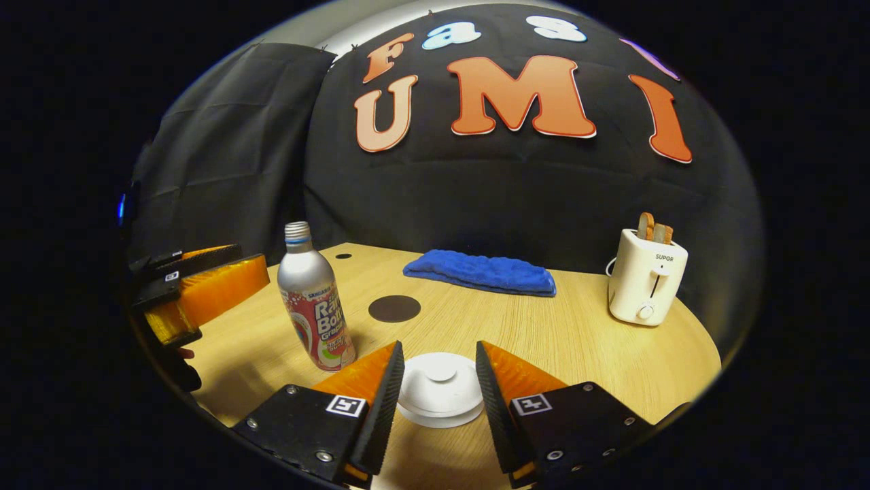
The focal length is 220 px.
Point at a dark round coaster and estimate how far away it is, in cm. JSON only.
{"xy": [393, 309], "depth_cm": 37.0}
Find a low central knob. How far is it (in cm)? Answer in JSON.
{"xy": [442, 371], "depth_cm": 15.0}
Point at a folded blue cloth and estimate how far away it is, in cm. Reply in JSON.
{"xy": [480, 271], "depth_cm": 48.2}
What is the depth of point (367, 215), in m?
0.766
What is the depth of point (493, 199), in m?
0.533
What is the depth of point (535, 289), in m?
0.406
